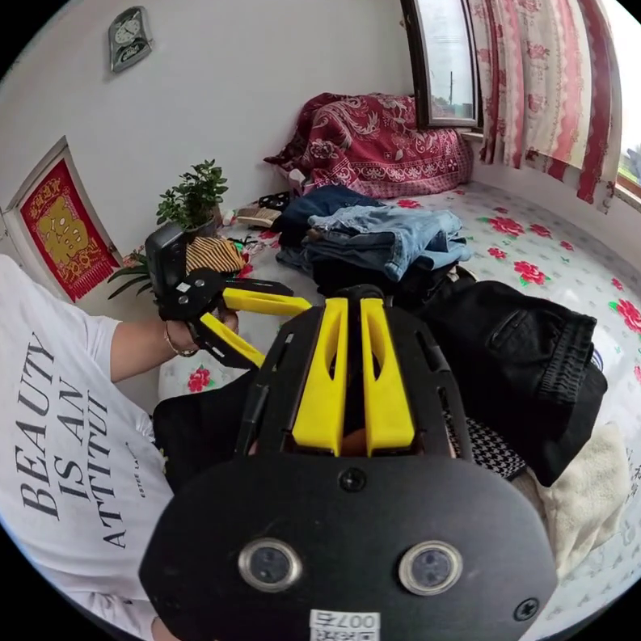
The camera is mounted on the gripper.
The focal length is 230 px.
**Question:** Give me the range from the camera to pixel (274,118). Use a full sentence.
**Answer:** The distance from the camera to pixel (274,118) is 112 cm.

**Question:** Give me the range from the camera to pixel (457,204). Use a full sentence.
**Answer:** The distance from the camera to pixel (457,204) is 105 cm.

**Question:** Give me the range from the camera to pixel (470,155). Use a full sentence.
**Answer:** The distance from the camera to pixel (470,155) is 114 cm.

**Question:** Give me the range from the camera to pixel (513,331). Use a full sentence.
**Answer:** The distance from the camera to pixel (513,331) is 27 cm.

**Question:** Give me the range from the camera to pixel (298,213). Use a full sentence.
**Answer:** The distance from the camera to pixel (298,213) is 80 cm.

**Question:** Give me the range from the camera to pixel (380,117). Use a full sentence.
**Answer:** The distance from the camera to pixel (380,117) is 100 cm.

